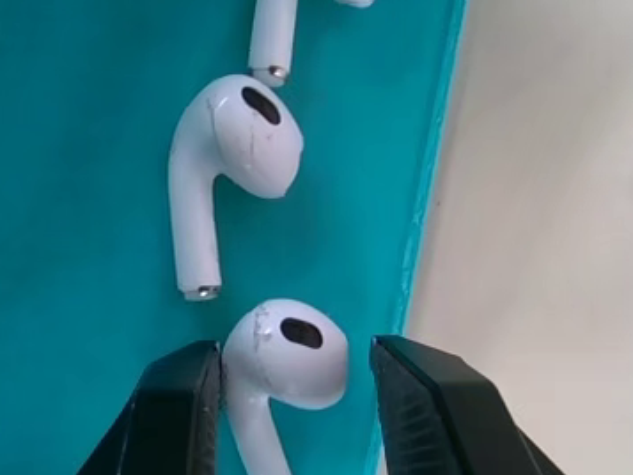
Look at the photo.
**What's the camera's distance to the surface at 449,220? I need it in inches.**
Depth: 5.1 inches.

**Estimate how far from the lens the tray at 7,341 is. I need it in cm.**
It's roughly 9.9 centimeters from the lens.

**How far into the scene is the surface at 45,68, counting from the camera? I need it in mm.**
Estimated at 106 millimeters.

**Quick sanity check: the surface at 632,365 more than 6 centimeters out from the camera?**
Yes.

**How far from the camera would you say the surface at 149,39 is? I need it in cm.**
That's 11.3 centimeters.

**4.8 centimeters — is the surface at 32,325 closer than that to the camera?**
No.

